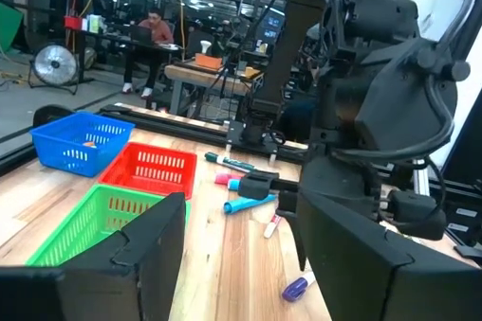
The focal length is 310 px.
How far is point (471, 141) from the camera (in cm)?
259.0
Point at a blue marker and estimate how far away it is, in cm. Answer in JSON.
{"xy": [236, 205], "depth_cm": 46.7}
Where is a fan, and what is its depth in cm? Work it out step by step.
Location: (55, 66)
Edges: (33, 59), (77, 73)
Size in the image = √((77 − 33)² + (73 − 59)²) = 46 px
True size ≈ 51.5 cm
Depth = focal length × true size / size in the image = 310 × 51.5 / 46 = 347.1 cm
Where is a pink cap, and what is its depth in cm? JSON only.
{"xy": [224, 177], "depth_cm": 56.3}
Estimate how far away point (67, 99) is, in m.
3.68
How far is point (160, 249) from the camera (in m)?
0.07
